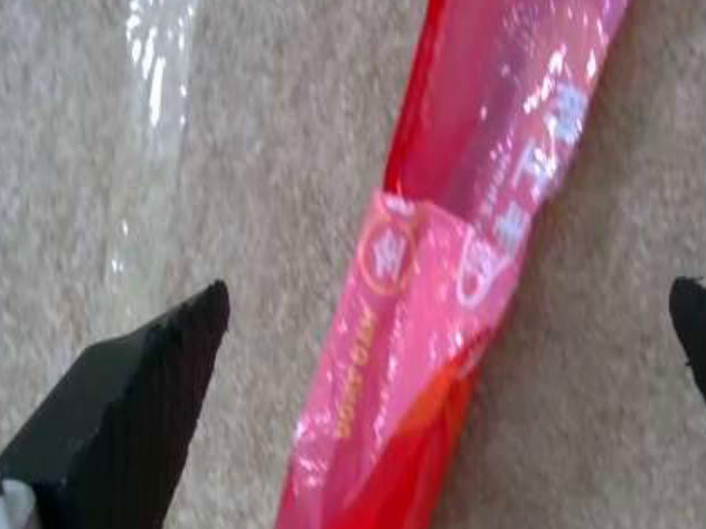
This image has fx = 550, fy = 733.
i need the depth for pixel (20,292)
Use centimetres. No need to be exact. The distance between the lens and pixel (20,292) is 30 centimetres.
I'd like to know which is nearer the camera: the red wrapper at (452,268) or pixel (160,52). Looking at the red wrapper at (452,268) and pixel (160,52), the camera sits closer to the red wrapper at (452,268).
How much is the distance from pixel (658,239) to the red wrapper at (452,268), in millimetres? From pixel (658,239) to the red wrapper at (452,268) it is 57 millimetres.
